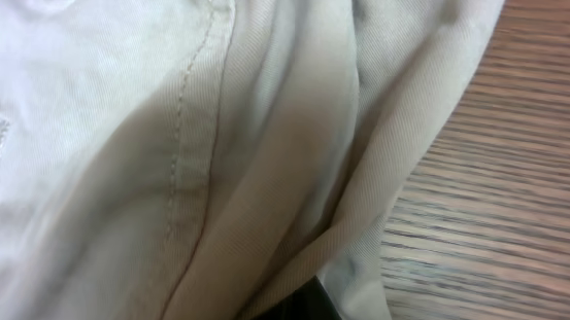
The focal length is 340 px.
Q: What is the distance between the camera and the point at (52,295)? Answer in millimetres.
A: That's 127 mm.
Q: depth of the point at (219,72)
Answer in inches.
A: 5.0 in.
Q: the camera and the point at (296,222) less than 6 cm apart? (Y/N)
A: N
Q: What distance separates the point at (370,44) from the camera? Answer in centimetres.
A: 11.6 cm, roughly.
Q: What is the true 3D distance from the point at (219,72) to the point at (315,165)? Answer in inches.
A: 2.0 in or so.
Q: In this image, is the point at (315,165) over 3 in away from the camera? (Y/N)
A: Y
